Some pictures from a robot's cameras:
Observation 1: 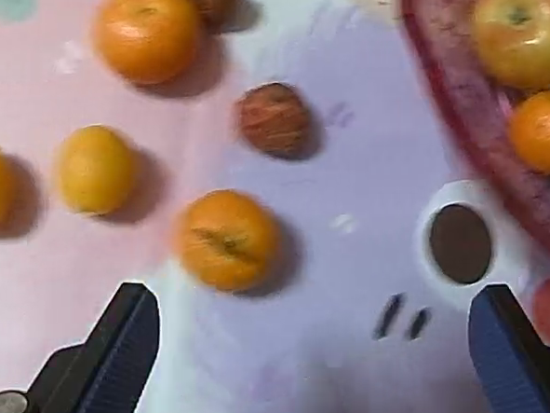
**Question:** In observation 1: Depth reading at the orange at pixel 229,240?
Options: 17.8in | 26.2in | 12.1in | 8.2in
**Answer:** 8.2in

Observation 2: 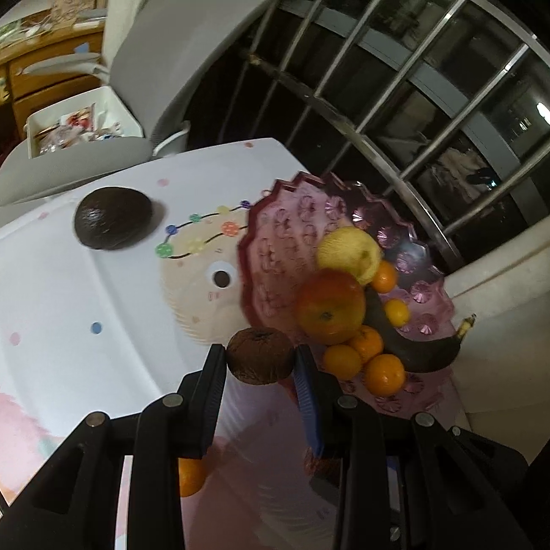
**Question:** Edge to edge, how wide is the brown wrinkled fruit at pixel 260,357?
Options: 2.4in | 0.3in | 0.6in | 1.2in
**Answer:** 1.2in

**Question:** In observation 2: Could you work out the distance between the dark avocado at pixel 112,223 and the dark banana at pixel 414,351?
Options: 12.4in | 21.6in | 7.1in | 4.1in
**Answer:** 12.4in

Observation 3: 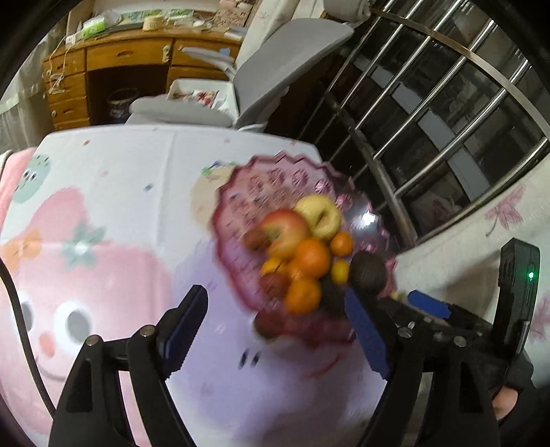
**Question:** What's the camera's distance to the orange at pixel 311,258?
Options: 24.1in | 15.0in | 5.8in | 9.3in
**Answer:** 9.3in

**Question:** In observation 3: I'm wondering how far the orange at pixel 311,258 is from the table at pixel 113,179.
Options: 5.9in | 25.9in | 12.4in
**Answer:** 12.4in

